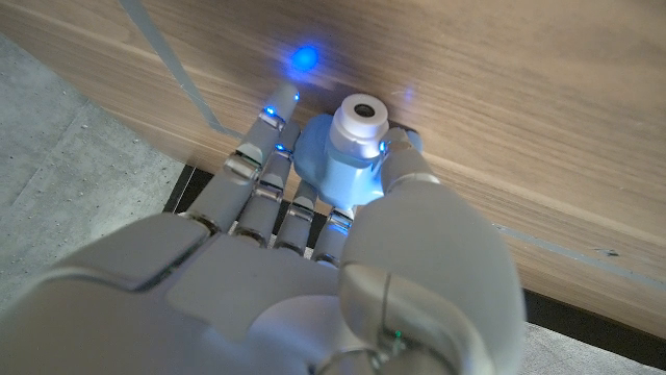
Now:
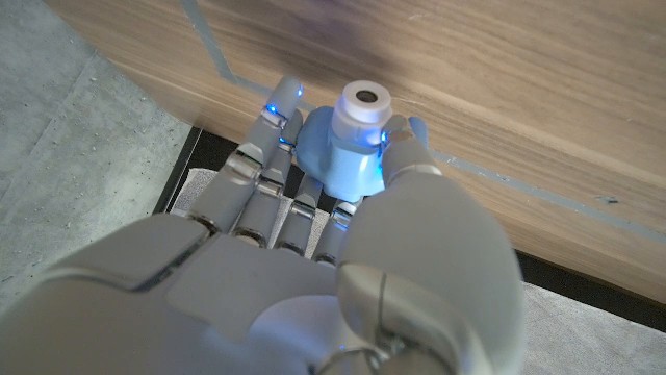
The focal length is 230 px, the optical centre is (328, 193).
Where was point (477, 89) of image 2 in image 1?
[464, 153]
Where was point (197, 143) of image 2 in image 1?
[190, 180]
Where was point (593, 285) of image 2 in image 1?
[601, 324]
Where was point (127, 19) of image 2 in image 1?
[118, 77]
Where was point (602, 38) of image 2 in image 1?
[585, 121]
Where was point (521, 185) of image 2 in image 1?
[518, 234]
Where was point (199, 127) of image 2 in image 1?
[192, 166]
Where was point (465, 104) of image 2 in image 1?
[454, 165]
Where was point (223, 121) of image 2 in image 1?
[215, 162]
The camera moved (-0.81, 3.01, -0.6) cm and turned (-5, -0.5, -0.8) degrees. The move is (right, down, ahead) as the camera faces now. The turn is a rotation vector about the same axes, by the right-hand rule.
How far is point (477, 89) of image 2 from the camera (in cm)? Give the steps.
Same point in image 1: (464, 153)
Lens distortion: small, but non-square pixels can throw off triangulation
Depth: about 16.3 cm
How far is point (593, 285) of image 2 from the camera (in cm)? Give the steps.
Same point in image 1: (601, 324)
Lens distortion: small, but non-square pixels can throw off triangulation
Depth: about 47.4 cm
